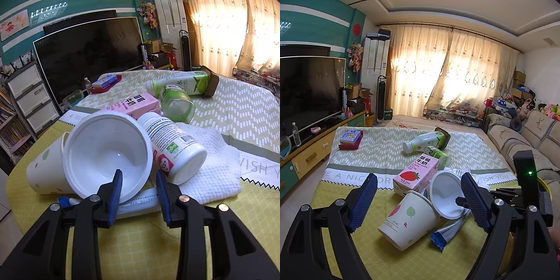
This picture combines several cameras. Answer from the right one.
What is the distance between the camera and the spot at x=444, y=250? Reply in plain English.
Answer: Its depth is about 0.17 m.
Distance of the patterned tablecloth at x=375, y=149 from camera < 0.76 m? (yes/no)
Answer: yes
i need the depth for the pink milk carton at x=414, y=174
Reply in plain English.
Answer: 0.27 m from the camera.
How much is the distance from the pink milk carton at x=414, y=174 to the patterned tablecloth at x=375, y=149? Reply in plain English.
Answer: About 0.21 m, straight-line.
